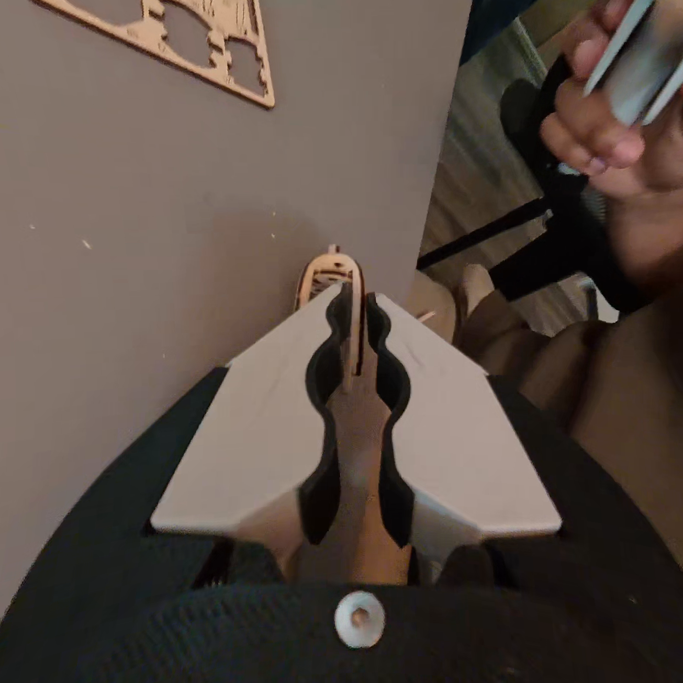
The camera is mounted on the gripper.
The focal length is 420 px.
| the counter at (82,183) depth (from camera) | 0.133 meters |
| farther target (the spot at pixel (490,332), the spot at pixel (18,550)) | The spot at pixel (490,332) |
| the spot at pixel (377,104) depth (from camera) | 0.259 meters |
| the spot at pixel (22,541) camera depth | 0.105 meters |
| the spot at pixel (377,104) ↔ the counter at (82,183) distance | 0.190 meters |
| the spot at pixel (591,429) depth value | 0.231 meters |
